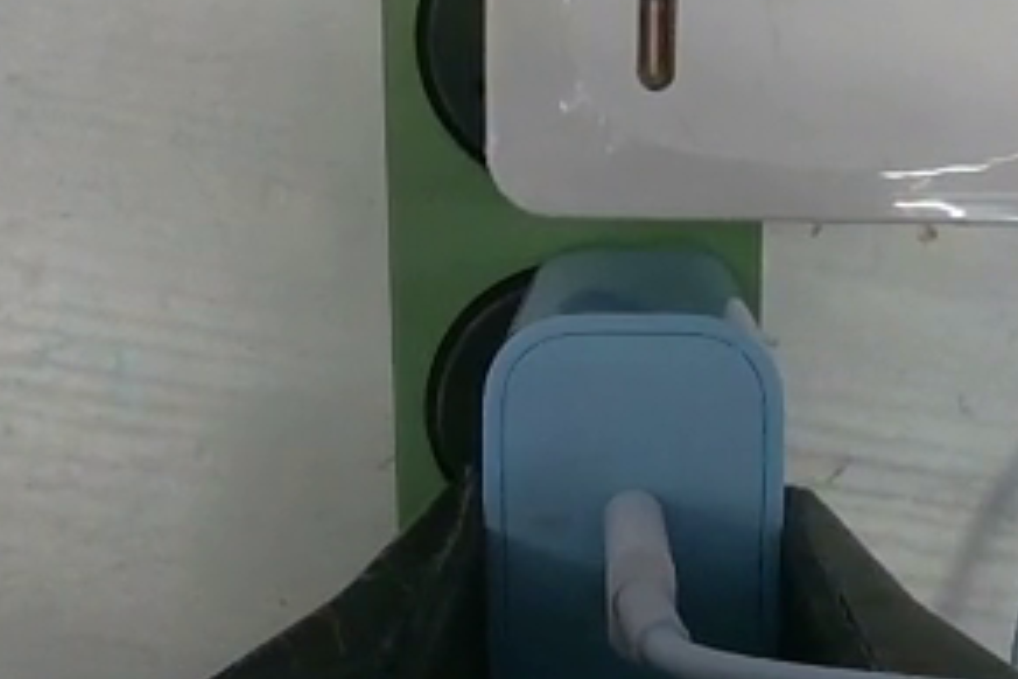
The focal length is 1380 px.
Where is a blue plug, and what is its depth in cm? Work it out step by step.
Location: (631, 379)
Edges: (484, 498), (781, 498)
Size in the image = 781 - 484 = 297 px
Physical size: about 2.7 cm
Depth = focal length * physical size / size in the image = 1380 * 2.7 / 297 = 12.5 cm
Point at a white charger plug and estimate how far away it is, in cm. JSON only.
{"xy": [739, 29], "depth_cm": 10.5}
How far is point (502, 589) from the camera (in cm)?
12.9
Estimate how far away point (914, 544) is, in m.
0.21
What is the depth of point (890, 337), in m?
0.20
